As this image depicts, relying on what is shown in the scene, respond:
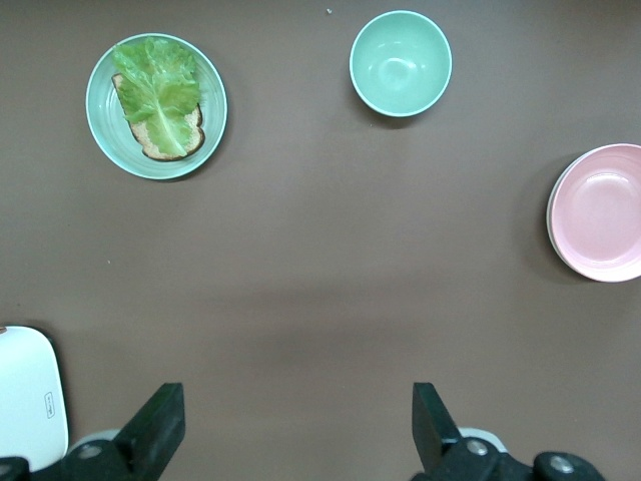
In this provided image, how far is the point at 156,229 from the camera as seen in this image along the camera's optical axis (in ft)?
1.919

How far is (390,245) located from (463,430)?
0.317m

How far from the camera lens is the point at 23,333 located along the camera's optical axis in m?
0.577

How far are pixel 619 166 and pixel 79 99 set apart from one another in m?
0.792

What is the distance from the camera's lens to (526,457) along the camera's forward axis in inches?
24.24

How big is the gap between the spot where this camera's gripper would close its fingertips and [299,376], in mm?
466

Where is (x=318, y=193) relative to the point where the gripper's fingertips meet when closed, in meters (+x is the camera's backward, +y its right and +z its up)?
(-0.412, 0.003, 0.138)

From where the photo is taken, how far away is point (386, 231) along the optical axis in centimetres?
58.1

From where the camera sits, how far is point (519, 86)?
0.557 m

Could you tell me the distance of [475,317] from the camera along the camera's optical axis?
0.594 meters

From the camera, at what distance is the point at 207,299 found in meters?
0.595

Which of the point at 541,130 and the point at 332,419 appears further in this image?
the point at 332,419

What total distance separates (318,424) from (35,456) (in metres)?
0.407

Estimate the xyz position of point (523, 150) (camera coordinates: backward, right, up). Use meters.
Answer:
(-0.567, 0.293, 0.138)

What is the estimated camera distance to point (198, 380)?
61.0 cm

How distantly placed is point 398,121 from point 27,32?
1.802 feet

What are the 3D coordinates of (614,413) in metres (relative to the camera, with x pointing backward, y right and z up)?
(-0.608, 0.459, -0.266)

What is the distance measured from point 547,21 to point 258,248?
0.527 meters

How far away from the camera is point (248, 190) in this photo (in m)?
0.577

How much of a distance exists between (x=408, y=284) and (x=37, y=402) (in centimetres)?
56.9

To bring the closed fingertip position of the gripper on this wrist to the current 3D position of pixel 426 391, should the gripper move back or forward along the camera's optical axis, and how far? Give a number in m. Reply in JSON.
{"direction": "back", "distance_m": 0.026}

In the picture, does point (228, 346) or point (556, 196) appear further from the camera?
point (228, 346)

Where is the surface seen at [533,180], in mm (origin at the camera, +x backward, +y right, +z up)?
(-571, 310, 95)

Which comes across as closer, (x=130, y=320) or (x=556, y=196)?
(x=556, y=196)

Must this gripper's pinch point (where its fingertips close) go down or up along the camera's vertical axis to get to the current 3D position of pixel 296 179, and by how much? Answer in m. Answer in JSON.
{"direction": "up", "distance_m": 0.158}
